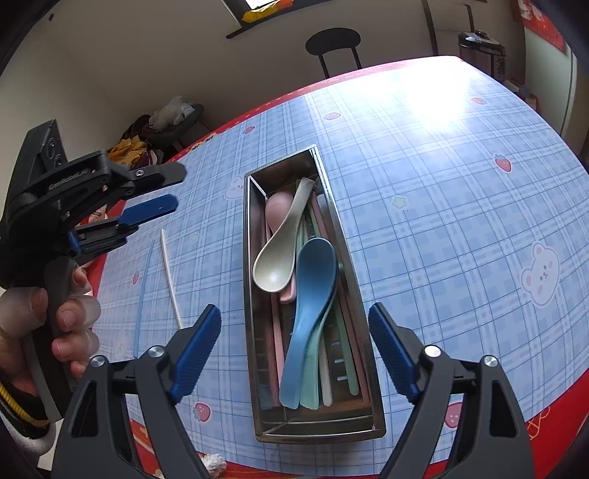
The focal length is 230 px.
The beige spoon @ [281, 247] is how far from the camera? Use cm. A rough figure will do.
About 22 centimeters.
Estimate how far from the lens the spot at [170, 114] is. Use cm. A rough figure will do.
About 83 centimeters.
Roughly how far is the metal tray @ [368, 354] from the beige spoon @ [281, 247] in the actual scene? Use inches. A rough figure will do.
About 5 inches.
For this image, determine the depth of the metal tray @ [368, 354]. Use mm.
About 128 millimeters.
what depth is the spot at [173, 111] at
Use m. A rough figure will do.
About 0.82 meters.
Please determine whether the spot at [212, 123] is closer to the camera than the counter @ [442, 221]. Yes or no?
No.
